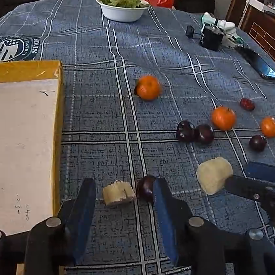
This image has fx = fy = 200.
- Set the gripper width for the small pale fruit chunk seen at (117, 194): how wide is it?
A. 2.0 in B. 3.6 in C. 1.2 in
- C.
- Which has the larger depth value, the yellow-rimmed cardboard tray seen at (57, 120) or the phone seen at (262, 66)?
A. the yellow-rimmed cardboard tray B. the phone
- B.
- depth check: the dark plum seen at (146, 187) vs the blue checked cloth seen at (93, 47), which is farther
A. the dark plum B. the blue checked cloth
- B.
